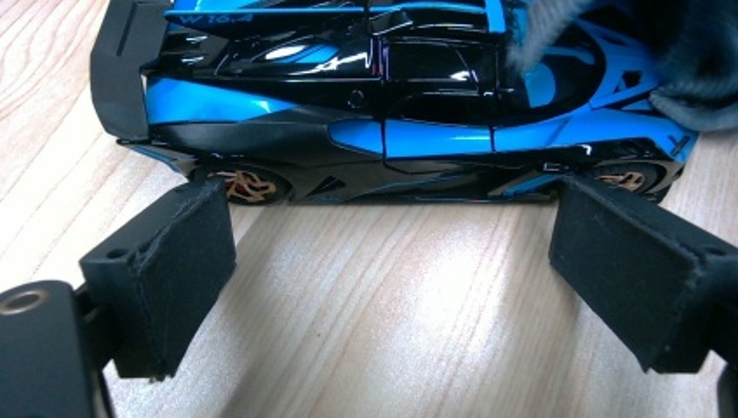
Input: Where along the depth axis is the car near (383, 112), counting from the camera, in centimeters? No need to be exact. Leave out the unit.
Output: 8
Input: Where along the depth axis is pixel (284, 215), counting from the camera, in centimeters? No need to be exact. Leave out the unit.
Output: 10
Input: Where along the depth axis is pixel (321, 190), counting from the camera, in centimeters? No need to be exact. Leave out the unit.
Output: 10
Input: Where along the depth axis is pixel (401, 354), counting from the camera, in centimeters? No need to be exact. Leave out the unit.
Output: 9
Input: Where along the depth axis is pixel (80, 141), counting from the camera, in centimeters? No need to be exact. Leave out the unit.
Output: 11
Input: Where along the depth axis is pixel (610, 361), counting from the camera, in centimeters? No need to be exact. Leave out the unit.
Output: 9
